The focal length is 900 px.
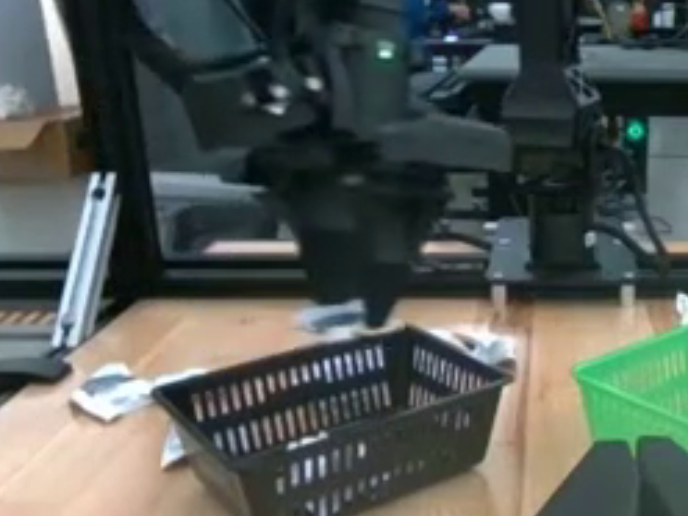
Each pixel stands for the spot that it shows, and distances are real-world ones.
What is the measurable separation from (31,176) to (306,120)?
4.339 m

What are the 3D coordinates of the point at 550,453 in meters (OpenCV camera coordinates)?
(0.114, 0.109, 0.488)

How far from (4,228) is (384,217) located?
348.0 cm

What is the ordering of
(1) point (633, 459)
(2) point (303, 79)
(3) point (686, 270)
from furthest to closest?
(3) point (686, 270)
(2) point (303, 79)
(1) point (633, 459)

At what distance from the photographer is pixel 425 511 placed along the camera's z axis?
44.6 cm

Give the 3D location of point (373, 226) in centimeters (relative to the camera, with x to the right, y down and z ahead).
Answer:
(1.6, -1.5, 44.5)

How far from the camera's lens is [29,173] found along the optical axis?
4539 millimetres

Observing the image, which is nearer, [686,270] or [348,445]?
[348,445]

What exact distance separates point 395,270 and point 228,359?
242 mm

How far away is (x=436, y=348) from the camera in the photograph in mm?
526

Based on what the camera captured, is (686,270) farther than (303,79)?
Yes

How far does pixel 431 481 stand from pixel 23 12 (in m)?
4.593

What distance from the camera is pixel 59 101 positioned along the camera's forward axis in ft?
15.853

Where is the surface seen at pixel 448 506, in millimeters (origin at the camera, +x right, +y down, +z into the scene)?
(52, 125, 446)

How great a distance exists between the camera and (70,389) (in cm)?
63.8

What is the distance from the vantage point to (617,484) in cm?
8.4

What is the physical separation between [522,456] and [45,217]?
11.675 ft

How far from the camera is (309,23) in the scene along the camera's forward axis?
421mm

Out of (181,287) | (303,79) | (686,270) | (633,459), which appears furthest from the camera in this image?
(181,287)

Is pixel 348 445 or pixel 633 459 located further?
pixel 348 445

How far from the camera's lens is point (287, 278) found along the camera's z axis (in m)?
0.802

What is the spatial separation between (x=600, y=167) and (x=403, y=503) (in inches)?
14.42

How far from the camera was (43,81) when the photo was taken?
4751 millimetres
